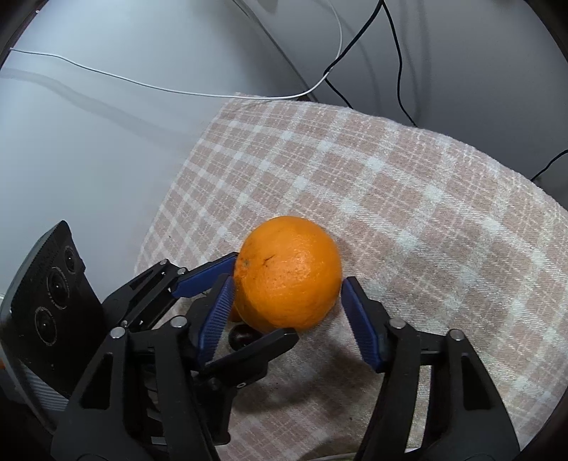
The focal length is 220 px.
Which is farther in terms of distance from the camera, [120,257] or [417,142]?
[120,257]

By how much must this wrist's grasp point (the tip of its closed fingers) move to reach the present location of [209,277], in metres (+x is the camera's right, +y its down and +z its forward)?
(-0.056, 0.002, 0.018)

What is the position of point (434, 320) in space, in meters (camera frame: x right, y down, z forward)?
(0.090, 0.059, 0.101)

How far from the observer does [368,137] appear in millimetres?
156

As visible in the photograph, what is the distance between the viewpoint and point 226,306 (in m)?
0.097

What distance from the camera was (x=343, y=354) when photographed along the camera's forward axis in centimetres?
12.4

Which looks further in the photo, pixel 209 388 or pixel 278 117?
pixel 278 117

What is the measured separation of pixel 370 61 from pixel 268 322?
347 millimetres

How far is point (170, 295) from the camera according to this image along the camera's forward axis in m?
0.139

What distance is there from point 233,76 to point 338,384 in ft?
1.357

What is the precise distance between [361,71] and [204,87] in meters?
0.247

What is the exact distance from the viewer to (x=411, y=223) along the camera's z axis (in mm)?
126

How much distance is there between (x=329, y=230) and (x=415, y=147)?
3.60 inches

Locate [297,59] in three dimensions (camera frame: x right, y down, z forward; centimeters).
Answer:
(2.2, -30.6, 32.0)

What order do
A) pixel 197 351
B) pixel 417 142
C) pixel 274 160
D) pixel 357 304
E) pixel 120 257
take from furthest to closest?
1. pixel 120 257
2. pixel 274 160
3. pixel 417 142
4. pixel 357 304
5. pixel 197 351

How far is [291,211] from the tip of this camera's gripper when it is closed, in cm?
6.6

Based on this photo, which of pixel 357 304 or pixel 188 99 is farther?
pixel 188 99

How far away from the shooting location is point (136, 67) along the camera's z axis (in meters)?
0.182

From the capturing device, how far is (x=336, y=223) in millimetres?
153

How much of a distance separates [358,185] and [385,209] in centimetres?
2.7

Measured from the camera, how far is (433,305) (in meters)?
0.104

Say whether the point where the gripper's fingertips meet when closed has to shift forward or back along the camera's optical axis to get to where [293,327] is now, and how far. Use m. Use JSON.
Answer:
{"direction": "back", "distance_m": 0.024}

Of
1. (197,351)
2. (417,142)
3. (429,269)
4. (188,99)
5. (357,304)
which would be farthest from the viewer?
(188,99)

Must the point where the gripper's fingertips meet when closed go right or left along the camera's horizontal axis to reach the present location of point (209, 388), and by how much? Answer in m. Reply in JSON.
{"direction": "left", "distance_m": 0.036}

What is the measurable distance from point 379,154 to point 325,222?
67 mm

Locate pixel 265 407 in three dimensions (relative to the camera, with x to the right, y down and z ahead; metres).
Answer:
(-0.017, 0.153, 0.133)

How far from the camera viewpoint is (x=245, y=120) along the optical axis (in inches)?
9.91
